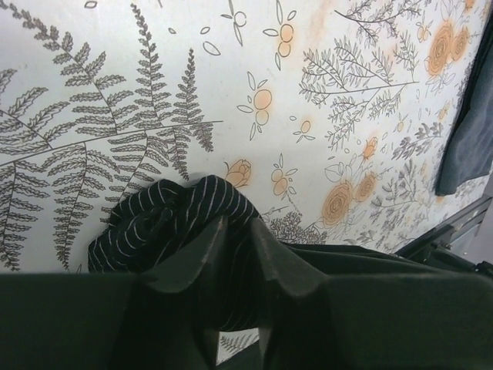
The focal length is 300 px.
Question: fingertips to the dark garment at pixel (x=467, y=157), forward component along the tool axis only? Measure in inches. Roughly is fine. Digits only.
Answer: 8

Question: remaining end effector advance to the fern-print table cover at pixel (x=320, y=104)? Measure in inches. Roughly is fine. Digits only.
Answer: 3

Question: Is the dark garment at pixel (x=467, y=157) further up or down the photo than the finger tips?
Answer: up

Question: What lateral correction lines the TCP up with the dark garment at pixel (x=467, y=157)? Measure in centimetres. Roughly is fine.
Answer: 29 right

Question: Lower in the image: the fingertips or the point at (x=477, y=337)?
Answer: the point at (x=477, y=337)

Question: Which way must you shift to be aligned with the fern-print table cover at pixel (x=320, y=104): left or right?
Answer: right

